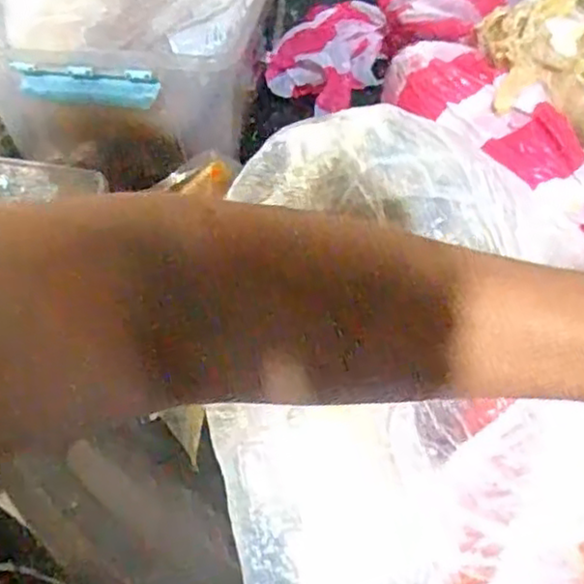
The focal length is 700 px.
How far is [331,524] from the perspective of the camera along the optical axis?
35.9cm

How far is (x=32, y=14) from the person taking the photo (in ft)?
1.55

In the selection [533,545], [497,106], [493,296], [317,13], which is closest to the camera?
[493,296]

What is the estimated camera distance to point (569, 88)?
16.43 inches

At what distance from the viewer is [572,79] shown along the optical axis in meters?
0.41

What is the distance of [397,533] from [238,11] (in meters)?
0.36

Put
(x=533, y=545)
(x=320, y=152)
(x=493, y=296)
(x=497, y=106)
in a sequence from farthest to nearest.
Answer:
1. (x=497, y=106)
2. (x=320, y=152)
3. (x=533, y=545)
4. (x=493, y=296)

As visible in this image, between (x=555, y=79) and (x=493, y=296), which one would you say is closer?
(x=493, y=296)

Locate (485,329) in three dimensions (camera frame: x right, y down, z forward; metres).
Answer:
(0.072, 0.012, 0.275)

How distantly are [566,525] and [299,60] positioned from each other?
432 mm

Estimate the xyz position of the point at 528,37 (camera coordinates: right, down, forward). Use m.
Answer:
(0.148, -0.160, 0.427)

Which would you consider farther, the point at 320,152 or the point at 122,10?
the point at 122,10

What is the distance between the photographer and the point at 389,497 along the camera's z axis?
0.35 metres

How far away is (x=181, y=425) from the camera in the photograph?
0.42 meters

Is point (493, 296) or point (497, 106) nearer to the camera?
point (493, 296)

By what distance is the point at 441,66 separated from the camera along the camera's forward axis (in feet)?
1.60

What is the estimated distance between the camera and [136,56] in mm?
478

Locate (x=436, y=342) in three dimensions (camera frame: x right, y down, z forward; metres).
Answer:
(0.055, 0.017, 0.284)

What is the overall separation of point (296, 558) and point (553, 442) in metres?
0.13

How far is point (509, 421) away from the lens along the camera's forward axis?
0.35 m

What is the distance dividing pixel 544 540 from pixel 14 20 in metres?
0.46

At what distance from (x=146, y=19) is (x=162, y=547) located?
1.125ft

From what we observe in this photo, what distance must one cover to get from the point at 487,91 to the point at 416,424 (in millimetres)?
224
